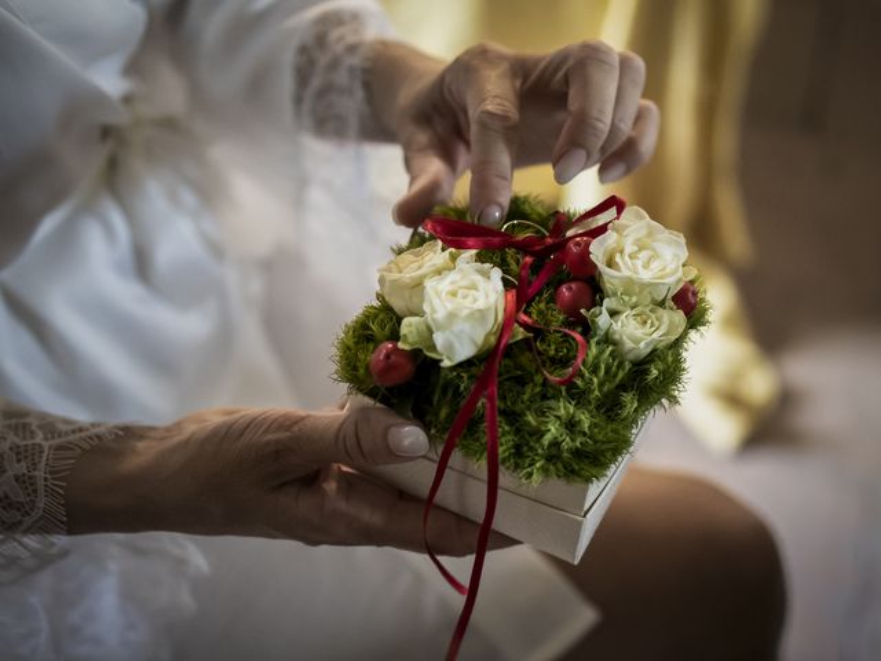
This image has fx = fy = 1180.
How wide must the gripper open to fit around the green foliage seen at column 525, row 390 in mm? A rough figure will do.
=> 128
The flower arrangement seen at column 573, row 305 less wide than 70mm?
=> no
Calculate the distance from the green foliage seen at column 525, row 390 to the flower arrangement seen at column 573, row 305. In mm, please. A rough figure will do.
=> 41
